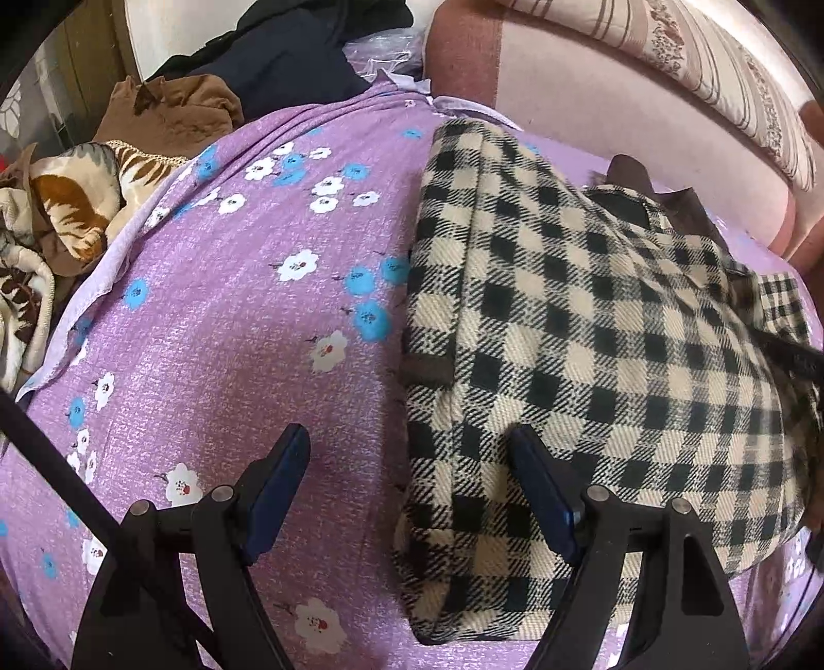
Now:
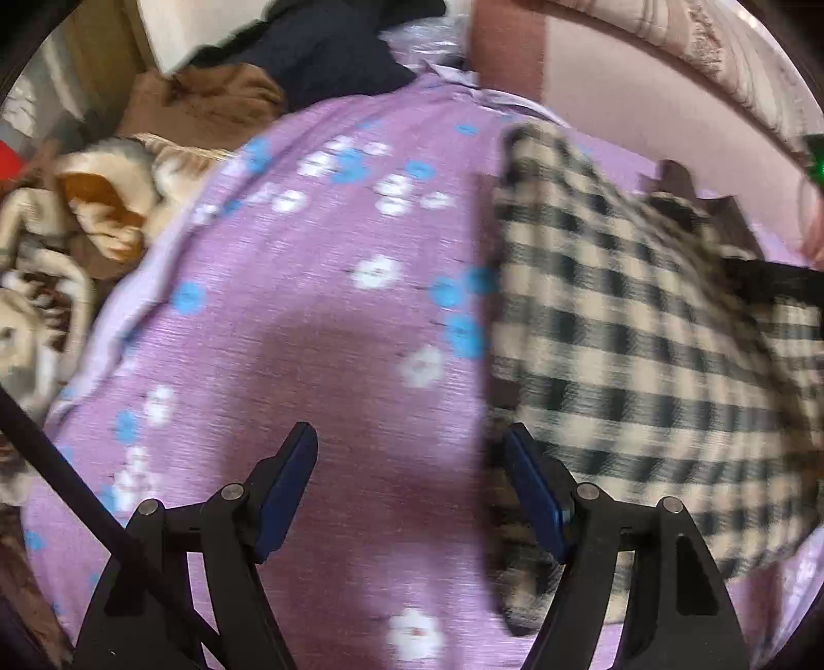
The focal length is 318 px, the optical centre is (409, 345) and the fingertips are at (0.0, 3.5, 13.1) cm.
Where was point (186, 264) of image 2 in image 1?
[138, 262]
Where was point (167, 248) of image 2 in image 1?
[121, 247]
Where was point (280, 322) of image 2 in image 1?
[211, 313]
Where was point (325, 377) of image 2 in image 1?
[244, 362]
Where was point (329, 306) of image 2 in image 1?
[254, 298]
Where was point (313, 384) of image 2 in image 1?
[234, 369]
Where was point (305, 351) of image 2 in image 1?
[229, 339]
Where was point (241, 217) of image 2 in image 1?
[189, 219]
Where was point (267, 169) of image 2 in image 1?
[217, 174]
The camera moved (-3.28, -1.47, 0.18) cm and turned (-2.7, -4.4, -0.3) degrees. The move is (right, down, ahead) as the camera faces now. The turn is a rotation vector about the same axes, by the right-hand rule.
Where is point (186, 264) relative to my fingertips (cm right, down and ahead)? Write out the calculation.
Match in image 1: (138, 262)
Lens distortion: too large to triangulate
Depth ≈ 18.5 cm
Right of the camera ≈ -16.3 cm
Down from the camera ≈ -5.9 cm
From the fingertips = (right, down, depth) - fingertips = (-16.3, -5.9, 18.5) - (0.0, 3.5, 13.1) = (-16.3, -9.4, 5.4) cm
Between the fingers? no
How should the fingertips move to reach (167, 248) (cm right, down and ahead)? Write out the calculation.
Match in image 1: (121, 247)
Lens distortion: too large to triangulate
Depth ≈ 16.3 cm
Right of the camera ≈ -16.5 cm
Down from the camera ≈ -6.6 cm
From the fingertips = (right, down, depth) - fingertips = (-16.5, -6.6, 16.3) - (0.0, 3.5, 13.1) = (-16.5, -10.1, 3.2) cm
Between the fingers? no
